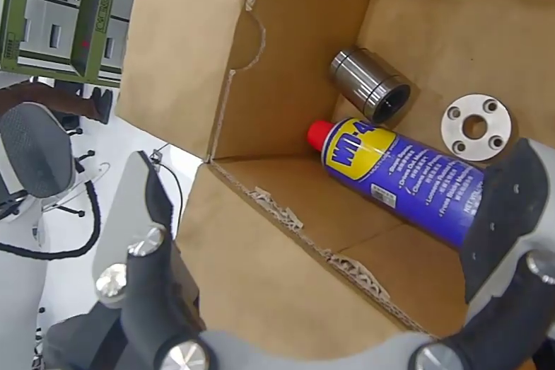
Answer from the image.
Leave the leftmost of the two items and take the other. Which one gets taken, the metal cylinder @ (365, 80) or the round flange @ (472, 109)? Answer in JSON.
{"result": "the round flange"}

Which way should the gripper drift, left or right, to bump into the round flange @ (472, 109)? Answer in JSON.
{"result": "right"}

